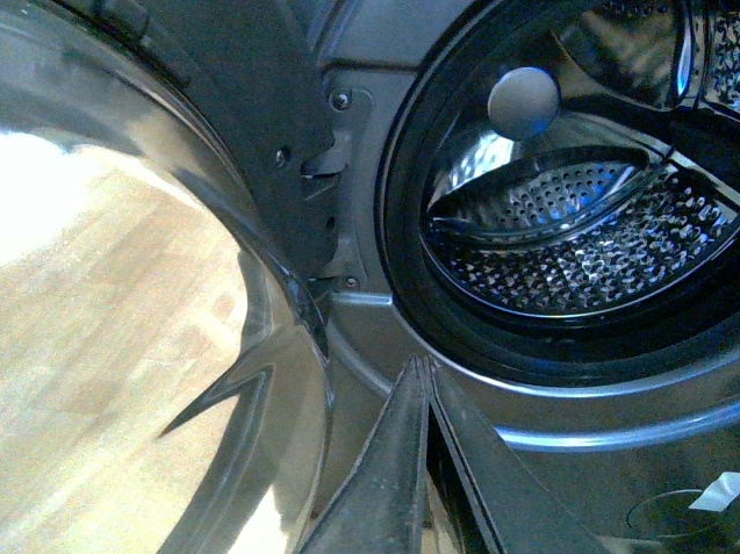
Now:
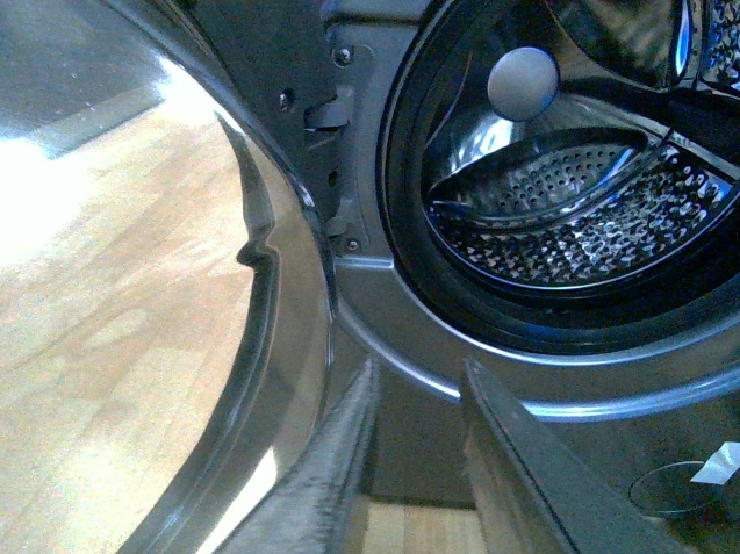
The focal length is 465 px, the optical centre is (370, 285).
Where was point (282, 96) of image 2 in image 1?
[279, 154]
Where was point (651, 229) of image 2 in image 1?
[651, 250]
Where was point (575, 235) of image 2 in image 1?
[575, 252]
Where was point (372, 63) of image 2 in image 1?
[370, 108]
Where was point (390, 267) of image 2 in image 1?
[389, 303]
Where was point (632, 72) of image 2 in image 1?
[632, 91]
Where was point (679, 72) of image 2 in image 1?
[680, 91]
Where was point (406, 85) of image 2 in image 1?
[404, 129]
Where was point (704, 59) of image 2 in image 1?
[706, 79]
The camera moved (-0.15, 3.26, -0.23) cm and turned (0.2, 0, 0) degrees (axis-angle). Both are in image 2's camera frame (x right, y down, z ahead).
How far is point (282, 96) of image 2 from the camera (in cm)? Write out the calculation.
Match in image 1: (279, 154)
Lens distortion: small
Without the rotation = (279, 154) rotated by (-0.2, 0, 0) degrees = (279, 156)
Shift in y = 156 - 96 = 60 px
Pixels from centre = 156 - 285 = -129 px
Depth = (focal length · move down - pixels from centre · move ahead) / shift = (465 · 3.26 - (-129) · (-0.23)) / 60 = (1515.9 - 29.67) / 60 = 1486.23 / 60 = 24.8 cm
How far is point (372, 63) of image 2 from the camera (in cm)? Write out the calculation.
Match in image 1: (370, 108)
Lens distortion: small
Without the rotation = (370, 108) rotated by (-0.2, 0, 0) degrees = (370, 110)
Shift in y = 110 - 63 = 47 px
Pixels from centre = 110 - 285 = -175 px
Depth = (focal length · move down - pixels from centre · move ahead) / shift = (465 · 3.26 - (-175) · (-0.23)) / 47 = (1515.9 - 40.25) / 47 = 1475.65 / 47 = 31.4 cm
